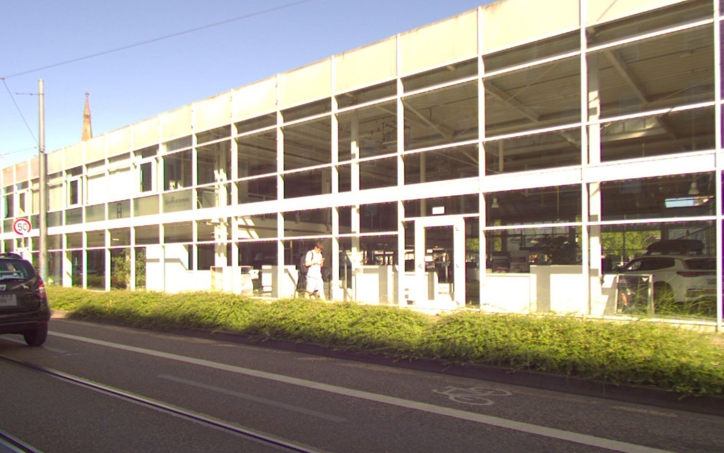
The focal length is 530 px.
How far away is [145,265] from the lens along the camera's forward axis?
862 inches

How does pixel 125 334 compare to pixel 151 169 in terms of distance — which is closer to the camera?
pixel 125 334

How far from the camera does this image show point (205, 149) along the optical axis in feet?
65.6

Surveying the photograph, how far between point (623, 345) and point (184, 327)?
8173 millimetres

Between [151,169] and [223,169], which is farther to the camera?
[151,169]

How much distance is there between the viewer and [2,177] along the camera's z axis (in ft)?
98.7

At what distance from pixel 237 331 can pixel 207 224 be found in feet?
32.8

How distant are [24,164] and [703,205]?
127 ft

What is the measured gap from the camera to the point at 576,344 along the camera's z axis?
21.9ft

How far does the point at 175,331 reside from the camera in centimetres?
1089

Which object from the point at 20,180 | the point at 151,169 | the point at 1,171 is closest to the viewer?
the point at 151,169

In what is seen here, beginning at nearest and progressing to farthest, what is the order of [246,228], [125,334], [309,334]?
[309,334] < [125,334] < [246,228]

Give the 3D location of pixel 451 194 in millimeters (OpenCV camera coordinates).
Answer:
(2110, -719, 12991)

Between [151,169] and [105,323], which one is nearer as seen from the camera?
[105,323]

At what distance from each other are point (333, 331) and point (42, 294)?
15.4ft

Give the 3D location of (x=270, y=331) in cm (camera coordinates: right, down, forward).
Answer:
(-169, 188, 949)

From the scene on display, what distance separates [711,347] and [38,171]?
99.0ft

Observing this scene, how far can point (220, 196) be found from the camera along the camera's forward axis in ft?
64.1

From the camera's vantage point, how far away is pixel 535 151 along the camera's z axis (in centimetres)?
2612

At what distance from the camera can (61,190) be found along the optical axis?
25576 mm

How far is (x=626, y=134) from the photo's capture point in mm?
22450

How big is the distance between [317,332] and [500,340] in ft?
10.2

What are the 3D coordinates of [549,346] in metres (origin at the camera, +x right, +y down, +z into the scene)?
(2.32, 1.47, 6.84)
